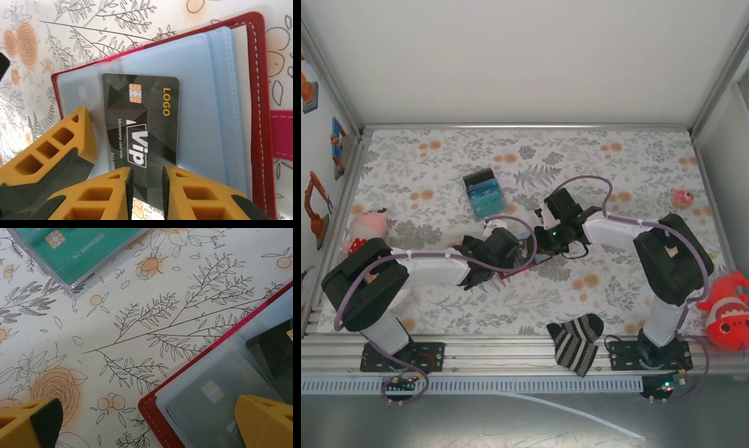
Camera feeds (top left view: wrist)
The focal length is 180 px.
Cam view up-or-down from the gripper's centerline for the open holder at x=256, y=82	Up.
the open holder at x=256, y=82 side relative to gripper (left/right)	Right.
tool tip to the black card at x=140, y=124	3.1 centimetres.
